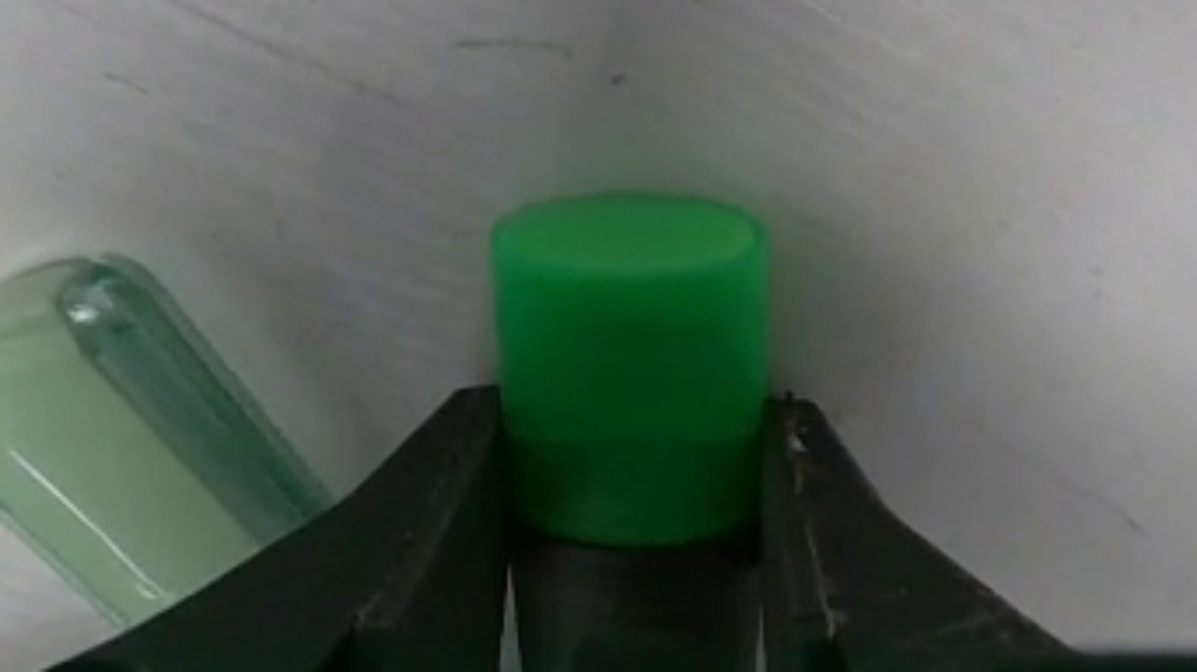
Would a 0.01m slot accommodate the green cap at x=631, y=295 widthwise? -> No
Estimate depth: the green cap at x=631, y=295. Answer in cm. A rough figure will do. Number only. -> 12
